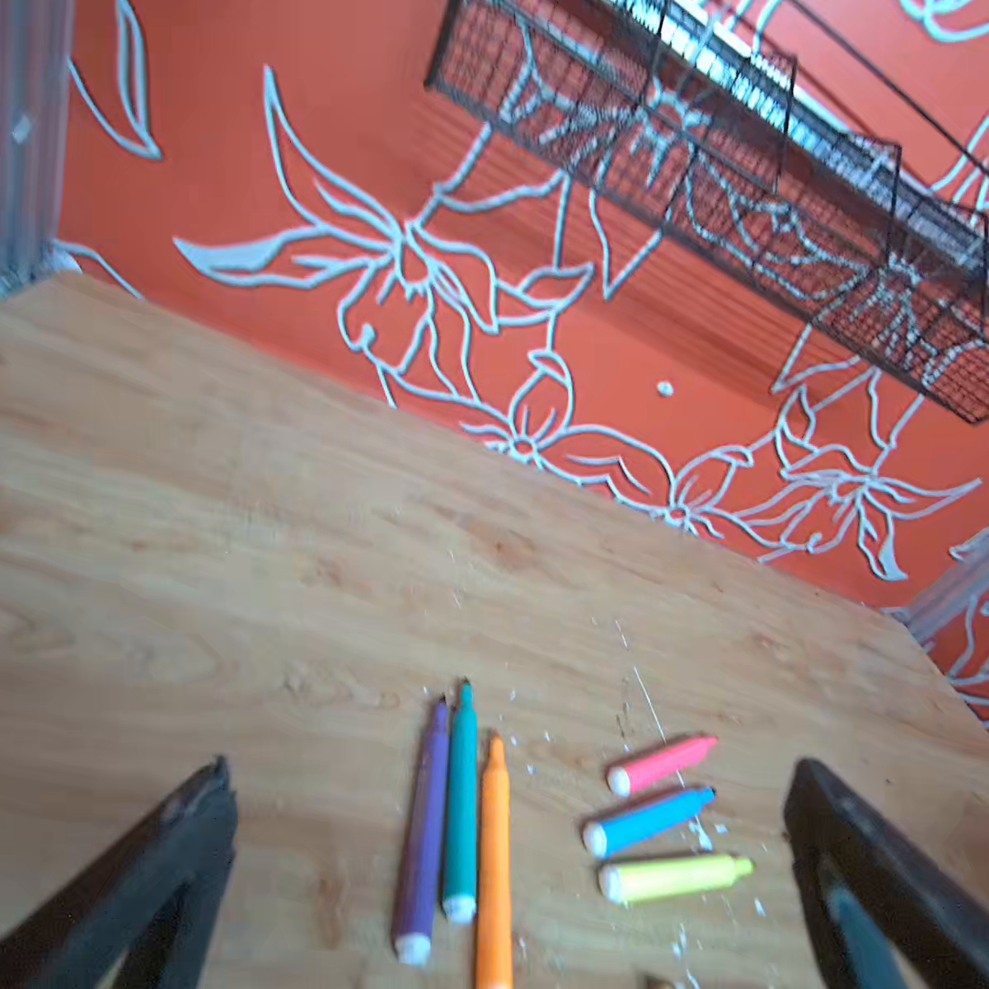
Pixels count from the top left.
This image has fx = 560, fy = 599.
**Question:** Should the TCP slide left or right to align with the purple pen @ (425,836)?
**Answer:** left

**Question:** What's the distance from the claw tips to the pink pen @ (634,774)? A rough figure will do.
**Answer:** 31 cm

**Question:** sideways offset the green pen @ (464,733) vs gripper
A rough figure will do.
**Answer:** 2 cm left

**Question:** Looking down the gripper's axis, how far ahead of the tips is the green pen @ (464,733)? A rough figure will do.
**Answer:** 17 cm

**Question:** How big is the gap between the gripper tips and the orange pen @ (497,780)? A rough figure will do.
**Answer:** 24 cm

**Question:** How much does the wrist need to advance for the fingertips to be even with the purple pen @ (425,836)? A rough figure will do.
**Answer:** 11 cm

